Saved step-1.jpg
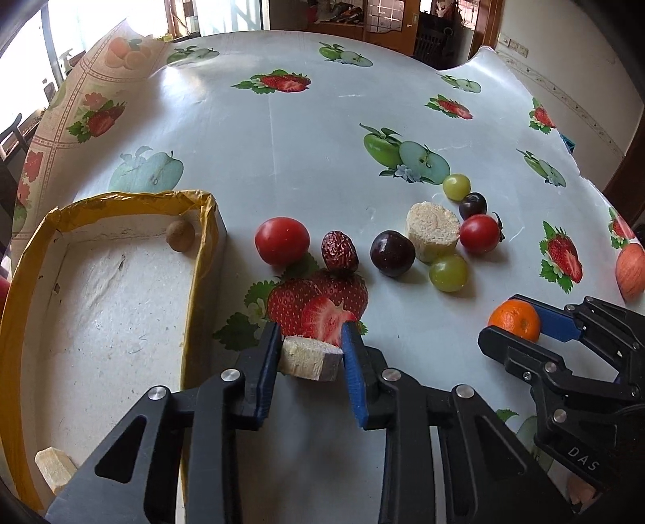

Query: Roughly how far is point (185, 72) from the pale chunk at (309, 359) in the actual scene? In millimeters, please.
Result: 389 millimeters
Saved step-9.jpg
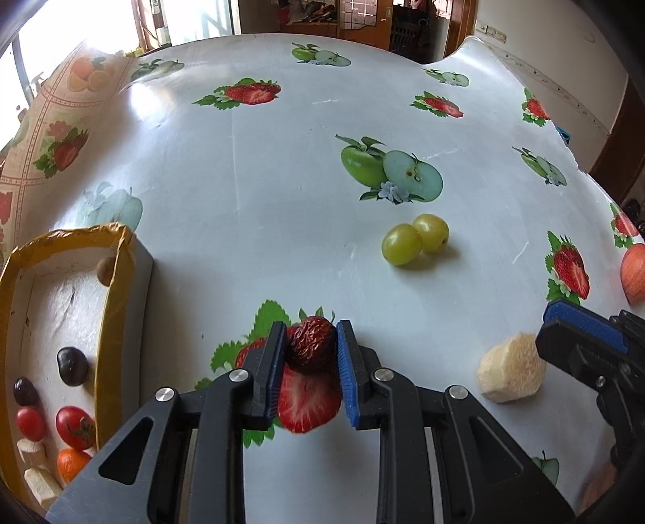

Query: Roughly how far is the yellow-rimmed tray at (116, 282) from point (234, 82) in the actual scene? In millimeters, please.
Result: 257 millimeters
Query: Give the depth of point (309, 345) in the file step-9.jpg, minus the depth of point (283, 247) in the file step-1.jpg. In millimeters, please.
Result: -34 millimeters
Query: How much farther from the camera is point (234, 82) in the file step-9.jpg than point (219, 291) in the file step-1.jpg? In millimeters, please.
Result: 79 millimeters
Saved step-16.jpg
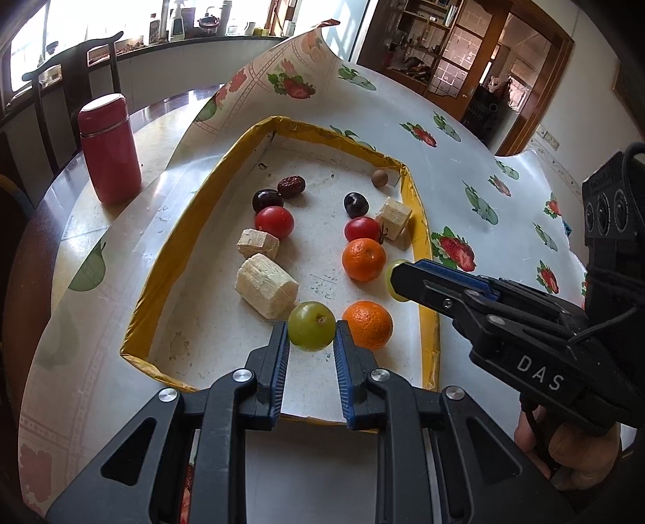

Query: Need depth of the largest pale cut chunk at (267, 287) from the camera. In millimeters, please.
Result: 152 millimeters
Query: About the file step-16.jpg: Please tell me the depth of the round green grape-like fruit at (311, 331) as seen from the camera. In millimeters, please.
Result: 106 millimeters
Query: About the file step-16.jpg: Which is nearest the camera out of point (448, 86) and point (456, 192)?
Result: point (456, 192)
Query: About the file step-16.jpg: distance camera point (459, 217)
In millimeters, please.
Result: 319 millimeters
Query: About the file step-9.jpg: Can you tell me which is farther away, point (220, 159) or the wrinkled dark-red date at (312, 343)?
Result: point (220, 159)
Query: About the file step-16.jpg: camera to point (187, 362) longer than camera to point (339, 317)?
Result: no
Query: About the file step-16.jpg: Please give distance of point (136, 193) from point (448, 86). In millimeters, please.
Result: 2621 millimeters
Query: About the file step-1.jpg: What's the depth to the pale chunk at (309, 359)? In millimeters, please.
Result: 97 millimeters
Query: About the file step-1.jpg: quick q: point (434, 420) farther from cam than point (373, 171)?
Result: no
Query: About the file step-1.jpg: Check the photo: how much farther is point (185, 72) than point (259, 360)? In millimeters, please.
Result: 156 millimeters
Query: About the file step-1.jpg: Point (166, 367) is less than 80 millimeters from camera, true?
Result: no
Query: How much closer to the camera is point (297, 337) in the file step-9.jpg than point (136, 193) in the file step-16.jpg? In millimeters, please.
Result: 150 millimeters
